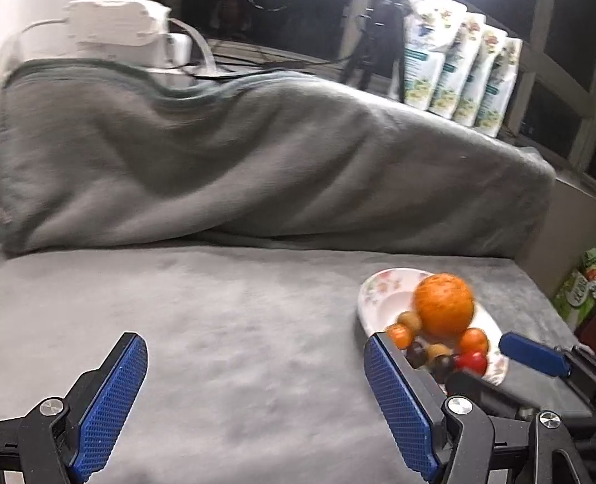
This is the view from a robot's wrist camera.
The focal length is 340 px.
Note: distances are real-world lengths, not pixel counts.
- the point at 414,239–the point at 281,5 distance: 88.9 centimeters.
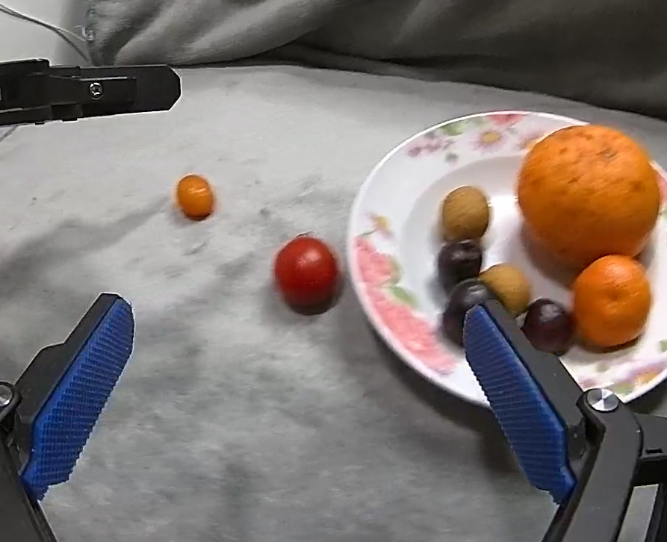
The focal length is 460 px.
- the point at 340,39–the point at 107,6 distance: 25.1 centimeters.
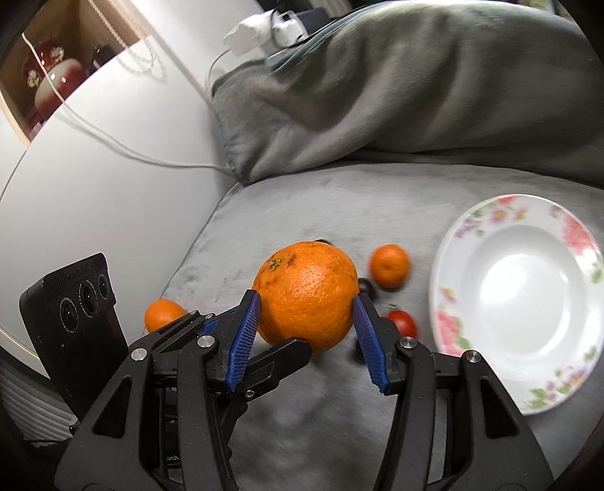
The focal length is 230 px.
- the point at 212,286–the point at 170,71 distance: 40.6 centimeters.
